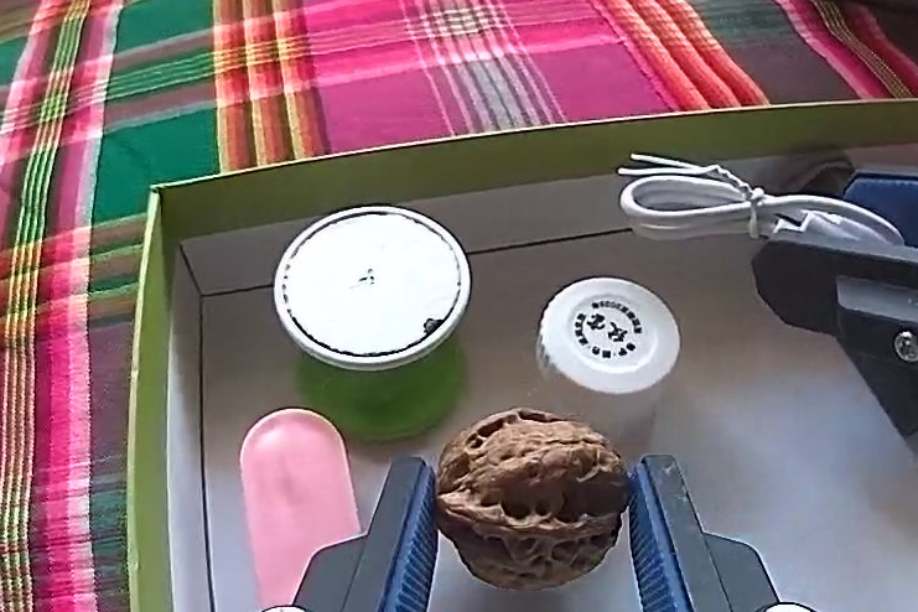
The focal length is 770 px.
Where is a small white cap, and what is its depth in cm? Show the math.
Pixel: (608, 330)
Edges: (540, 322), (665, 384)
Span in pixels = √((665 − 540)² + (384 − 322)²) = 140 px
Physical span ≈ 2.6 cm
Depth = focal length × physical span ÷ span in pixels = 770 × 2.6 ÷ 140 = 14.3 cm
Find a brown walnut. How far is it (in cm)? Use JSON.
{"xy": [532, 515], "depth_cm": 10.8}
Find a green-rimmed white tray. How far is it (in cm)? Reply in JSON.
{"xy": [166, 237], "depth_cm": 13.8}
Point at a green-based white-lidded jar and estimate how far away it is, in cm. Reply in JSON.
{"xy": [373, 299], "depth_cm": 12.6}
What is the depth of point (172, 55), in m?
0.218
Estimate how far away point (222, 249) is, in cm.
15.0
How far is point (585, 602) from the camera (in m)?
0.129
